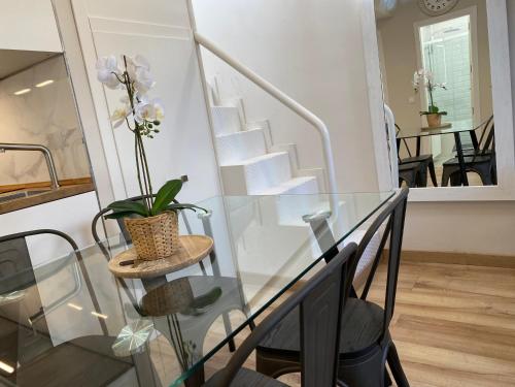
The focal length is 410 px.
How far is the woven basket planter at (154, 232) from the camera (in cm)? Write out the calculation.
Endpoints: (124, 224), (178, 224)
Actual size ≈ 17.1 cm
Apparent size = 178 - 124 = 54 px
Distance from the camera = focal length * actual size / apparent size = 410 * 17.1 / 54 = 129.8 cm
